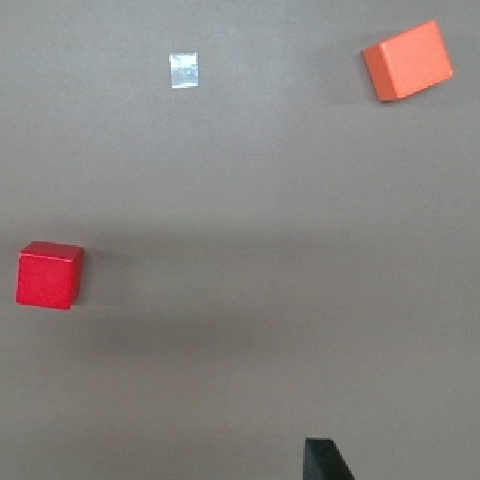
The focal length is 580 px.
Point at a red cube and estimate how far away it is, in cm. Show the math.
Location: (51, 268)
Edges: (18, 271), (79, 278)
Size in the image = √((79 − 18)² + (278 − 271)²) = 61 px
Physical size ≈ 5.3 cm
Depth = focal length × physical size / size in the image = 580 × 5.3 / 61 = 50.4 cm
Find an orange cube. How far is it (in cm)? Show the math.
Location: (407, 63)
Edges: (397, 34), (419, 89)
Size in the image = √((419 − 397)² + (89 − 34)²) = 59 px
Physical size ≈ 4.9 cm
Depth = focal length × physical size / size in the image = 580 × 4.9 / 59 = 48.2 cm
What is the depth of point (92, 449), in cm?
59.7
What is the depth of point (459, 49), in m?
0.514
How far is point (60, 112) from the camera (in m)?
0.529
